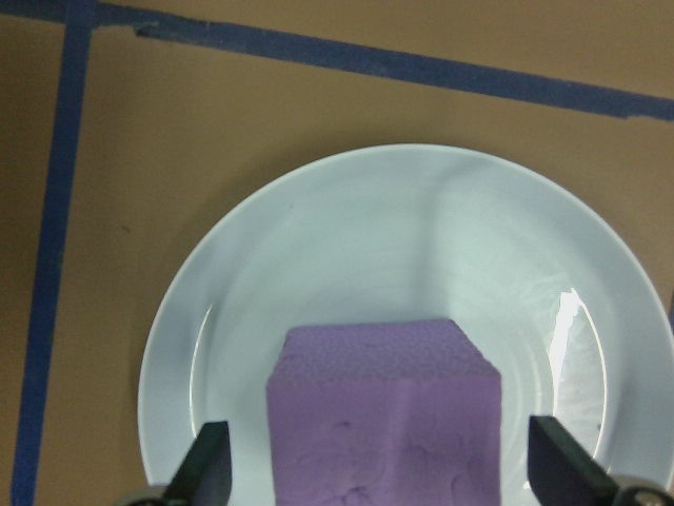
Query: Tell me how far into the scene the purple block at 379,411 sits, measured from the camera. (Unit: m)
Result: About 0.144 m.
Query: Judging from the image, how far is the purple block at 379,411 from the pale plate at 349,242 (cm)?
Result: About 7.0 cm.
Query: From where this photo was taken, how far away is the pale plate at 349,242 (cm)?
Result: Roughly 19.2 cm.
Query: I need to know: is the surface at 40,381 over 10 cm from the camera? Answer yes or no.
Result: Yes
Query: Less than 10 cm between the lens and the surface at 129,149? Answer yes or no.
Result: No
